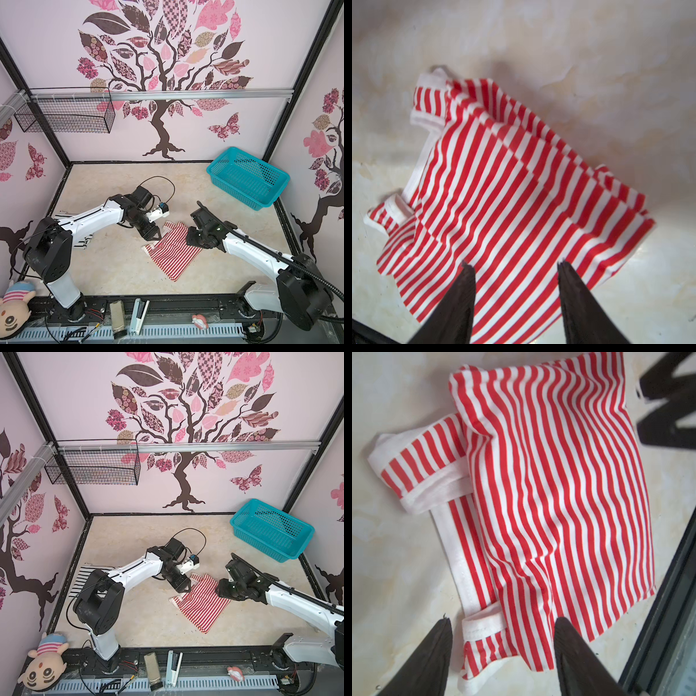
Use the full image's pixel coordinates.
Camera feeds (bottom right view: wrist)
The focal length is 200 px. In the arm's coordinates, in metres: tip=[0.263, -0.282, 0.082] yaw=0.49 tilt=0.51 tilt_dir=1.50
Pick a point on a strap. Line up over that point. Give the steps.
Strap: pixel (483, 626)
Going straight down, the gripper lands at: (471, 584)
Error right in the picture ≈ 0.009 m
Error up in the picture ≈ -0.031 m
Picture right, in the arm's axes = (cos(yaw), sin(yaw)) = (cos(0.49), sin(0.49)) = (0.882, 0.471)
Picture up, in the arm's axes = (-sin(yaw), cos(yaw)) = (-0.471, 0.882)
Move = error right · picture right + error up · picture up = 0.009 · (0.882, 0.471) + (-0.031) · (-0.471, 0.882) = (0.023, -0.023) m
Target = tip + move = (0.263, -0.282) + (0.023, -0.023) = (0.286, -0.305) m
Length of the move = √(0.023² + (-0.023)²) = 0.033 m
Already lined up (within 0.02 m)? 0.033 ≥ 0.02, so no
